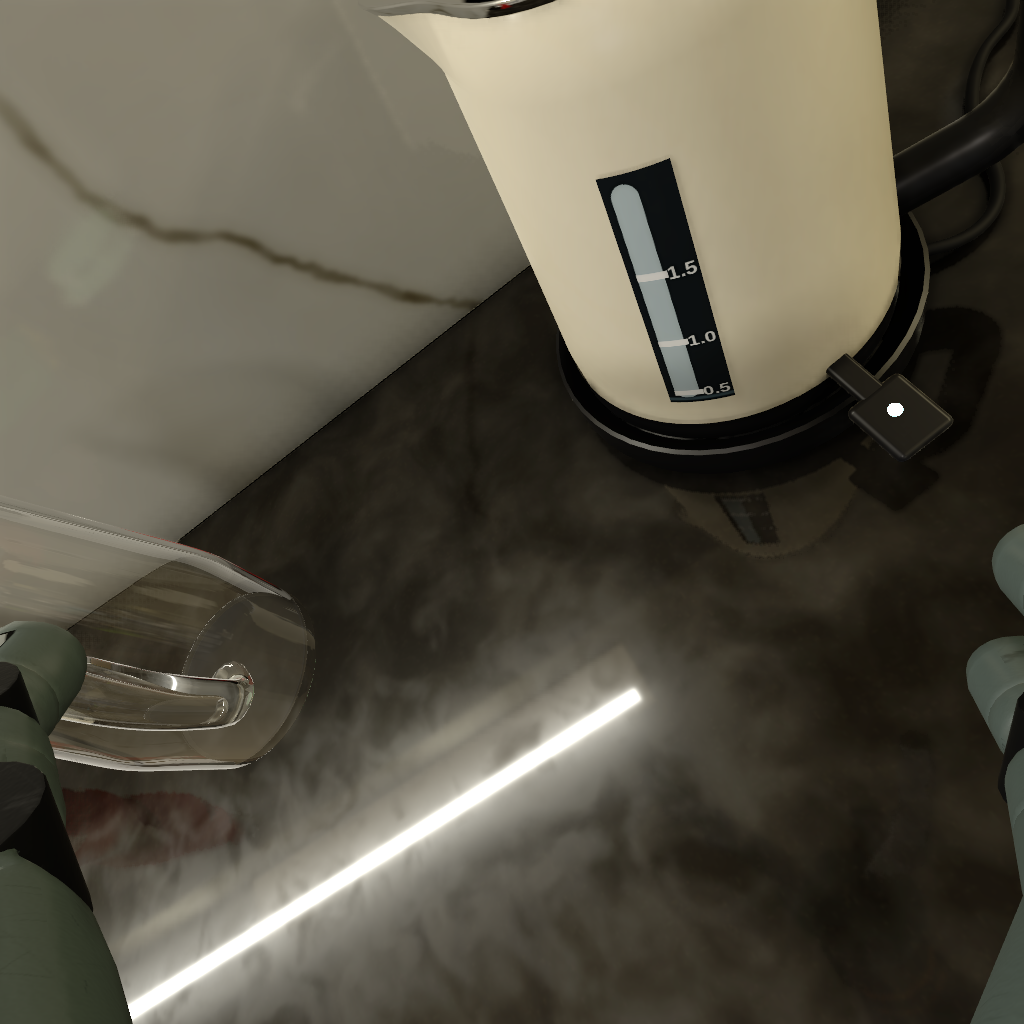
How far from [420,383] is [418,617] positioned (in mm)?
165

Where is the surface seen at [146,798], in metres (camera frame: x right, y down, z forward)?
(-0.227, 0.178, 0.398)

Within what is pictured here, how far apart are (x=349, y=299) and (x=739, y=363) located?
24.9cm

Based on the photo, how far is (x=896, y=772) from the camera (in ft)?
0.780

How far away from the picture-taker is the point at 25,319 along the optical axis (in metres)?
0.332

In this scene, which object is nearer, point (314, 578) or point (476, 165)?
point (476, 165)

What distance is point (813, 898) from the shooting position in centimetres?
23.4

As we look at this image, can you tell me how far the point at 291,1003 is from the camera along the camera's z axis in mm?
306

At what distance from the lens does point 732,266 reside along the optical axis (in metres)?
0.219

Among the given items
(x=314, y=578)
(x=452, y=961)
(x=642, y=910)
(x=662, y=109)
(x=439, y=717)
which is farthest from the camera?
(x=314, y=578)

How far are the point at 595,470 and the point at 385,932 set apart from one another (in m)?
0.247

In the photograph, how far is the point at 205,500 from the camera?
469 millimetres

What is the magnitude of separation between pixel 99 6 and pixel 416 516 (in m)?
0.268

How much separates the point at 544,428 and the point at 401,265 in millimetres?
137

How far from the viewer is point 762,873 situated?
0.244 meters

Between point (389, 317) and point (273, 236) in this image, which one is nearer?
point (273, 236)

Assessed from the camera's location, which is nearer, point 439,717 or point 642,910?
point 642,910

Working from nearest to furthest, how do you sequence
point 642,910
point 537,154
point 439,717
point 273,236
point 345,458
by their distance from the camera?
point 537,154 → point 642,910 → point 439,717 → point 273,236 → point 345,458

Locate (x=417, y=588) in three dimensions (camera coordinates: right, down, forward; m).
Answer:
(-0.054, 0.044, 0.369)

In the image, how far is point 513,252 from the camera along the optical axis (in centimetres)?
42.1

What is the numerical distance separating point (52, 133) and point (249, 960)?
0.401 meters

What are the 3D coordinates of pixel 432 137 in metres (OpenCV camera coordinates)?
(-0.043, -0.203, 0.348)

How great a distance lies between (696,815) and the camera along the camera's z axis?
0.857 feet
